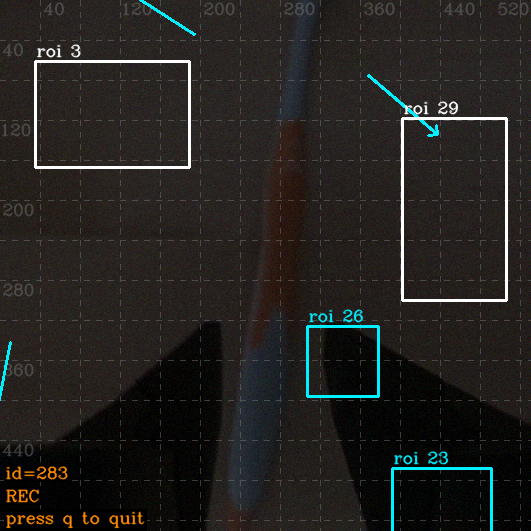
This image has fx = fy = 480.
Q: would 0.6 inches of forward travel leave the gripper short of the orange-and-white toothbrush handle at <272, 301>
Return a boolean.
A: true
